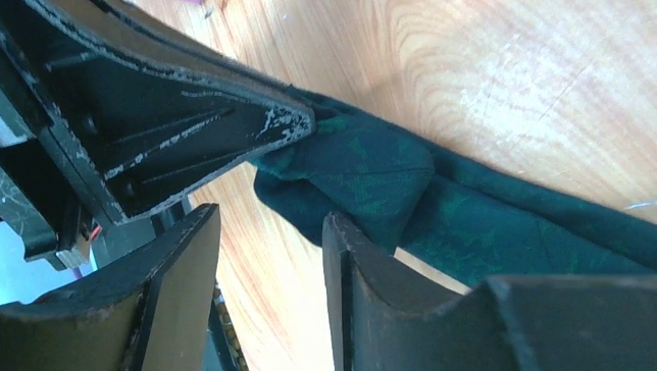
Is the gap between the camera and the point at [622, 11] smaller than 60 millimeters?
no

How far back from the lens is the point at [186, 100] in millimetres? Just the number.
142

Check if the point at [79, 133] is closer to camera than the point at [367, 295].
no

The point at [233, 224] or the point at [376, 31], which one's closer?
point at [376, 31]

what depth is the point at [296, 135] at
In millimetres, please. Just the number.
171

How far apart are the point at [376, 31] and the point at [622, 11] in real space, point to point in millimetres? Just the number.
82

